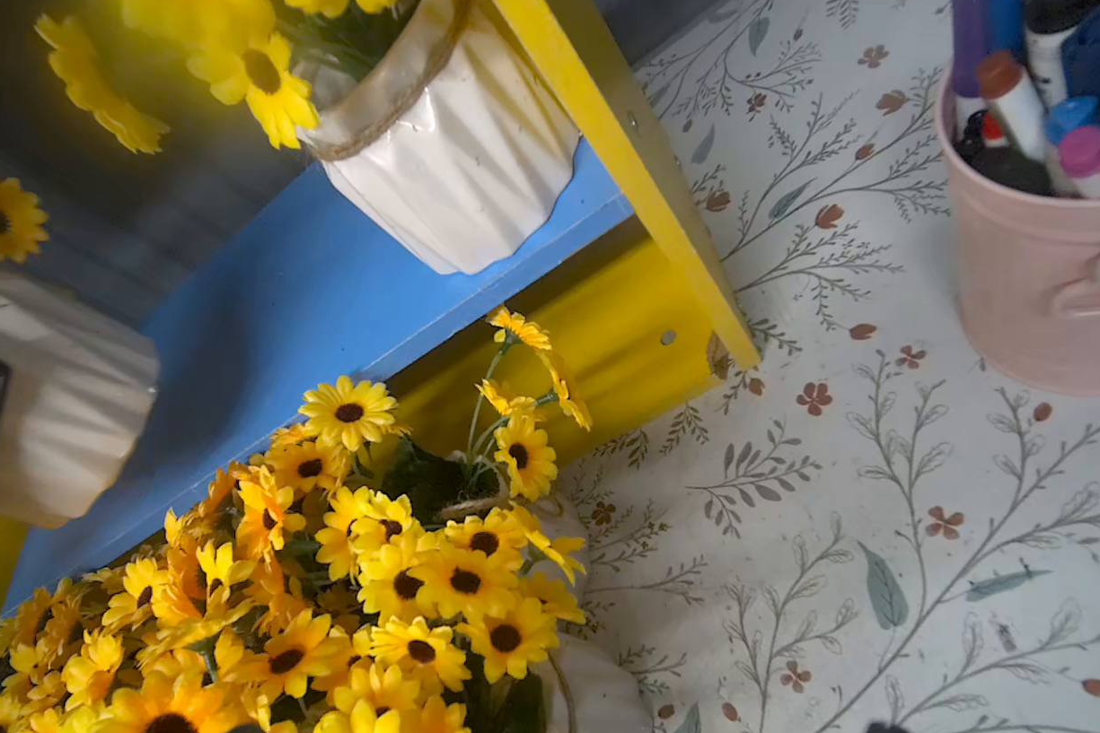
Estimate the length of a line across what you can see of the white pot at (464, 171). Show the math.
Physical size: about 7.7 cm
Edges: (383, 60), (554, 203)
Size in pixels = sqrt((554 - 383)^2 + (203 - 60)^2) = 223 px
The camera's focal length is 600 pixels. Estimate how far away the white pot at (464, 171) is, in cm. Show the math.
Distance from the camera = focal length * physical size / size in pixels = 600 * 7.7 / 223 = 20.7 cm
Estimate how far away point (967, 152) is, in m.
0.196
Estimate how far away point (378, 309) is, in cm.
29.4
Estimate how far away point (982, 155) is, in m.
0.192
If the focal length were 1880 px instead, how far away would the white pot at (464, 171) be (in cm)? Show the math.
Distance from the camera = focal length * physical size / size in pixels = 1880 * 7.7 / 223 = 64.9 cm
